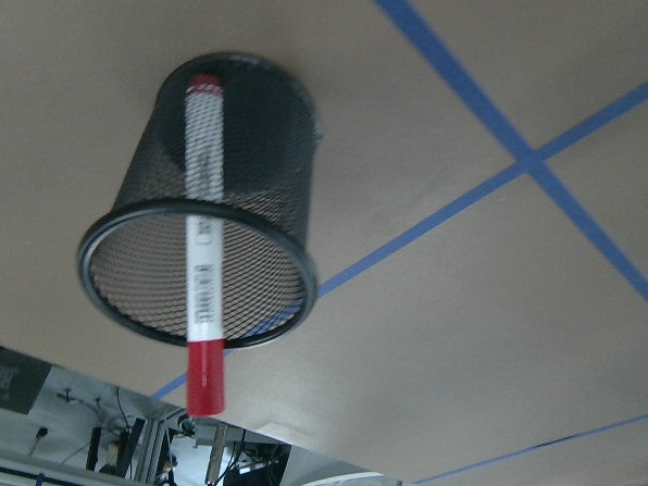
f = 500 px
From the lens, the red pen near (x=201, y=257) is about 20 cm away.
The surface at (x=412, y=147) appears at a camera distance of 28 cm.
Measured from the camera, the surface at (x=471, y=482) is 73 cm away.
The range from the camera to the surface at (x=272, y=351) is 45 cm.
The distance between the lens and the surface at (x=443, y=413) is 55 cm.
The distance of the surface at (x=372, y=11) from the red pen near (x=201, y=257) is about 13 cm.
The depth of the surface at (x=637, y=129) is 26 cm.
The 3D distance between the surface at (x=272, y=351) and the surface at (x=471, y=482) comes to 46 cm.
